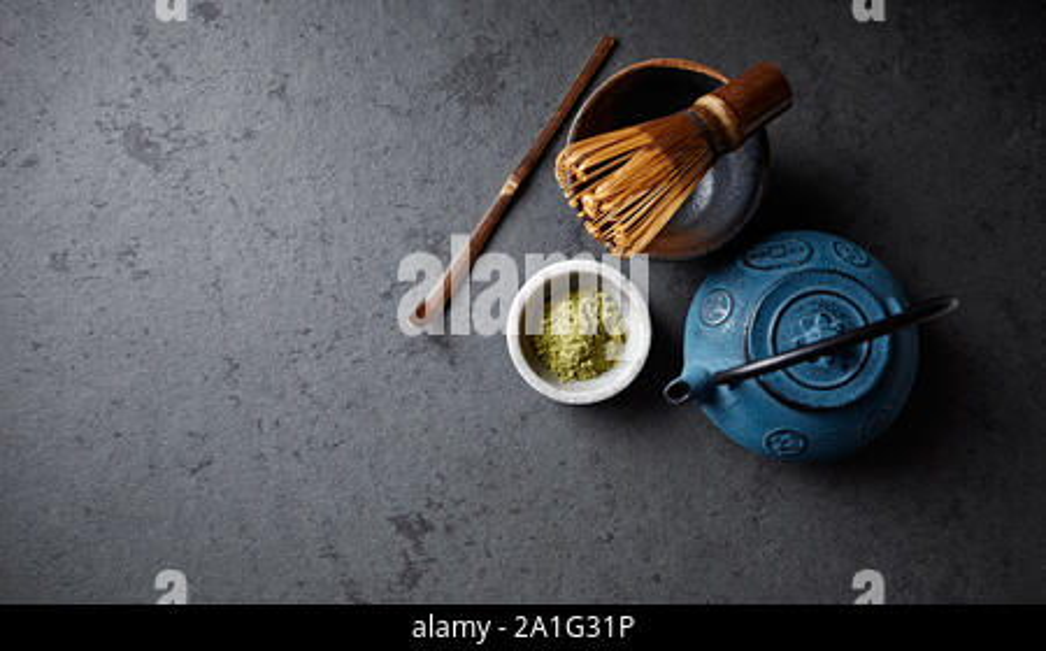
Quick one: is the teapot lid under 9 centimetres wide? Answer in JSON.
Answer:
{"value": true}
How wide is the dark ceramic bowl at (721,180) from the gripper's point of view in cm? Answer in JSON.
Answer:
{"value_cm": 9.9}
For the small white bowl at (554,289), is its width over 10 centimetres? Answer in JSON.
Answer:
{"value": false}
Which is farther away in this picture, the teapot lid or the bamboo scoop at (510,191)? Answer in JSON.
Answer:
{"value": "bamboo scoop"}
